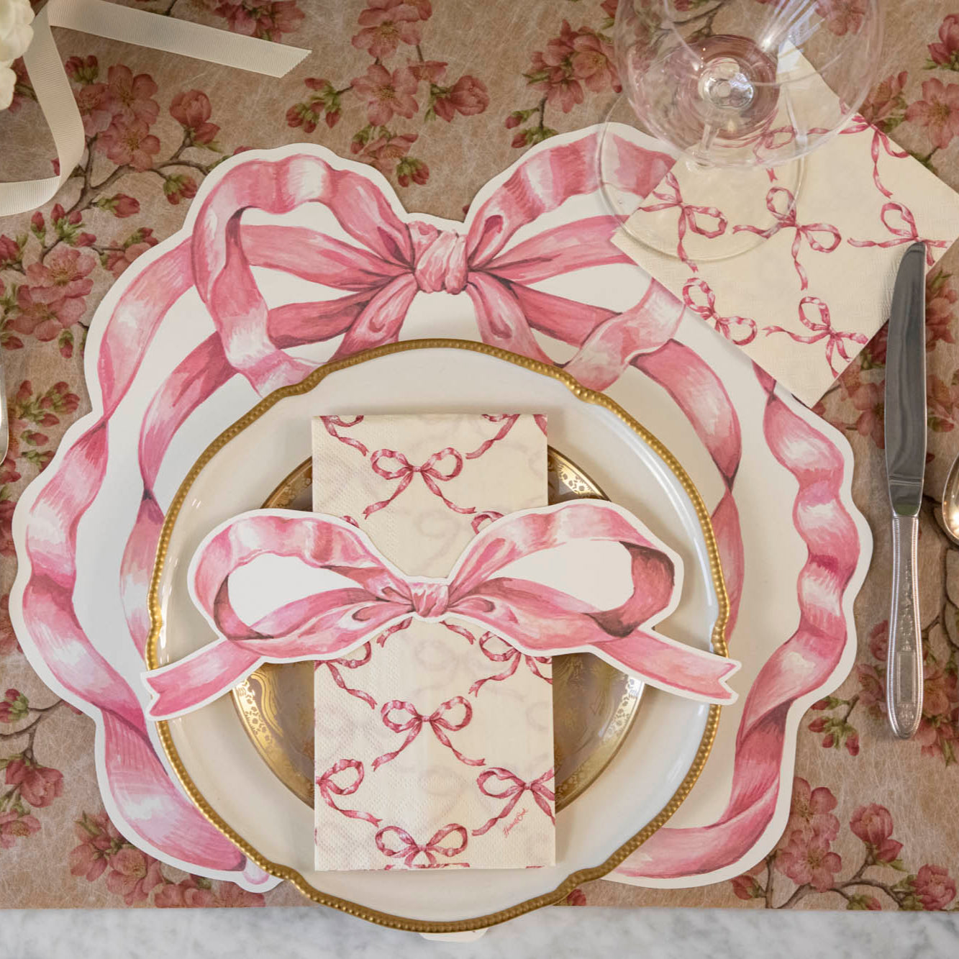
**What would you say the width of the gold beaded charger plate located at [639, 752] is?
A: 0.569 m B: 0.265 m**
B

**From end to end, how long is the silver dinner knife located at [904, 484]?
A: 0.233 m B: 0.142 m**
A

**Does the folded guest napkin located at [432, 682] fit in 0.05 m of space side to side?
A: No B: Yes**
A

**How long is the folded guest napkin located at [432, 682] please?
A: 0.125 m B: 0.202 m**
B

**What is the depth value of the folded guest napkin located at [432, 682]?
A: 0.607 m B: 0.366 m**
A

